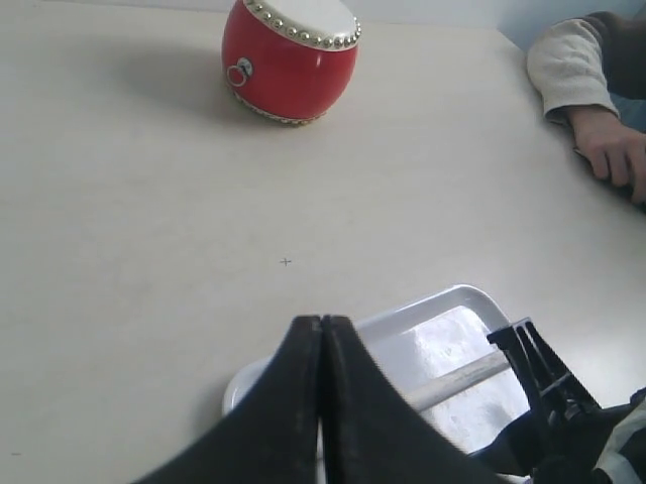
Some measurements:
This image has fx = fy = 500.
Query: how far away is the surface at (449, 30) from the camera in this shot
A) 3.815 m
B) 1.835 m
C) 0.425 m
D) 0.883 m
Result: D) 0.883 m
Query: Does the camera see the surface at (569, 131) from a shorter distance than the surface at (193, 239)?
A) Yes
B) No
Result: B) No
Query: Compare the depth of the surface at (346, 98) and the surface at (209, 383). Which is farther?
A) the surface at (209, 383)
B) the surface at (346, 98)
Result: B) the surface at (346, 98)
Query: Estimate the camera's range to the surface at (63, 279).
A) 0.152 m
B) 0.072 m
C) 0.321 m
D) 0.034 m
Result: C) 0.321 m
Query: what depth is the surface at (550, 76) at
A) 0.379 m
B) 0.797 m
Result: B) 0.797 m
